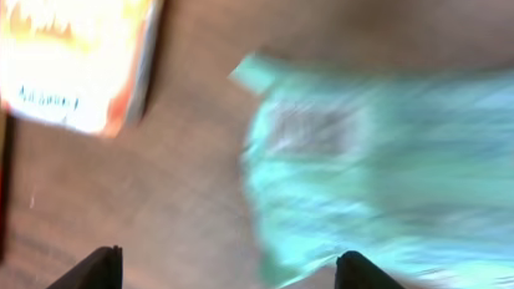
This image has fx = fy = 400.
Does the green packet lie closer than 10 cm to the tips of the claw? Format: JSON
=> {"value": true}
